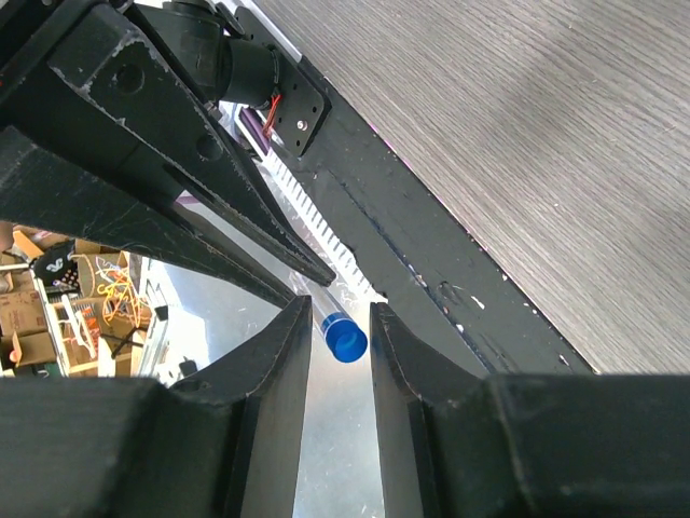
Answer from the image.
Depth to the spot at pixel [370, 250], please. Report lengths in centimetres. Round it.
About 39 centimetres
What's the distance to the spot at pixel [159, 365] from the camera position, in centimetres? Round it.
About 79 centimetres
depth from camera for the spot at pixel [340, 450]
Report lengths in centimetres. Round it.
About 46 centimetres
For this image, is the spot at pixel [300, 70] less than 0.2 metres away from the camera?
No
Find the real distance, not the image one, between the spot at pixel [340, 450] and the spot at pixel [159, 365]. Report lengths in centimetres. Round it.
About 48 centimetres
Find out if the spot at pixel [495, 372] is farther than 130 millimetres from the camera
Yes
